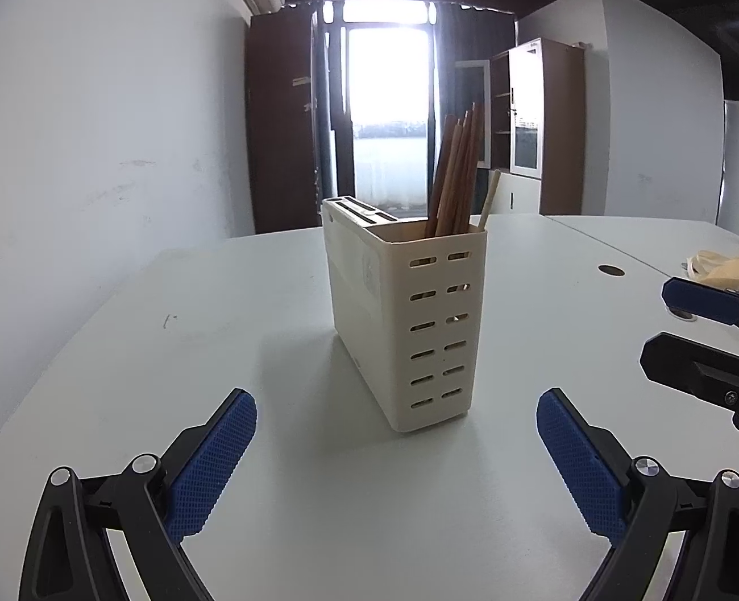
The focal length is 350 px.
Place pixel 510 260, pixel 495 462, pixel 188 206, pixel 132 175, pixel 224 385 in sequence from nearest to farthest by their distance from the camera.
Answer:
pixel 495 462
pixel 224 385
pixel 510 260
pixel 132 175
pixel 188 206

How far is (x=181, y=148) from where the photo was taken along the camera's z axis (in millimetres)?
1066

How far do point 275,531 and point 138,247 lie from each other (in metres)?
0.895

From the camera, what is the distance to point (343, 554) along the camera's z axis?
18.1cm

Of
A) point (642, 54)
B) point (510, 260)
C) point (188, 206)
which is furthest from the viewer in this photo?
point (642, 54)

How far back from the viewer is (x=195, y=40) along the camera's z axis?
3.348 ft

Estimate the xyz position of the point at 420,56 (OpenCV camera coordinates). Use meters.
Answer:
(0.446, -2.319, 2.714)

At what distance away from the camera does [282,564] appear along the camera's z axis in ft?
0.565

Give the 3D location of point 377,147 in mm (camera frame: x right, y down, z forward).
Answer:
(62, -1457, 3121)

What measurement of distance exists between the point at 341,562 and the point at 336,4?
12.298 ft

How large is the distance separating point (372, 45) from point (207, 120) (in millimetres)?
2236

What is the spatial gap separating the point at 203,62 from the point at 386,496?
65.70 inches

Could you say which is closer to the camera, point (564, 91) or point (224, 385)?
point (224, 385)

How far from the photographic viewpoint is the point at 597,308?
0.447 metres

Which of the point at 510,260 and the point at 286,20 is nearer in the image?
the point at 510,260

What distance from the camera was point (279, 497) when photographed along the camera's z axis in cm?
22.3

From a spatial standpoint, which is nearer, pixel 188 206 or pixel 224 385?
pixel 224 385

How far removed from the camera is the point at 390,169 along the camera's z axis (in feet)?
10.585

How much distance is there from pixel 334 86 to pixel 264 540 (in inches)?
132.99

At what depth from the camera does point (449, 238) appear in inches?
8.16

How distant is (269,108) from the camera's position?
1.892m

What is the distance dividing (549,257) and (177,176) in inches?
46.52

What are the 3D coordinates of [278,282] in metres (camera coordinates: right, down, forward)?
(-0.157, -0.032, 0.592)
